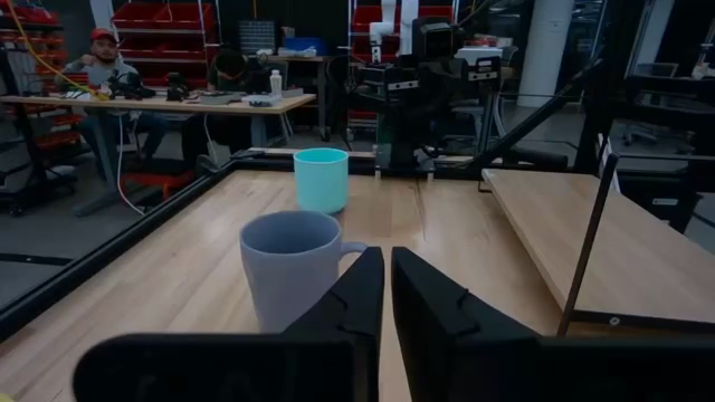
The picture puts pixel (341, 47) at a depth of 3.55 m.
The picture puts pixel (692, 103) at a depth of 0.67 m.
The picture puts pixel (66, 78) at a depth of 2.18 m.
